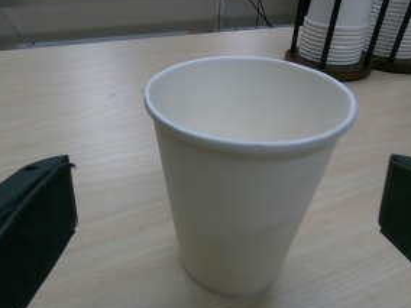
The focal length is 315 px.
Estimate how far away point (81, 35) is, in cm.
154.3
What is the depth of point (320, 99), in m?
0.127
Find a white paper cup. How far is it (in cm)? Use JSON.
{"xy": [251, 171], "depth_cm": 9.4}
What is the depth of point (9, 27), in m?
1.415
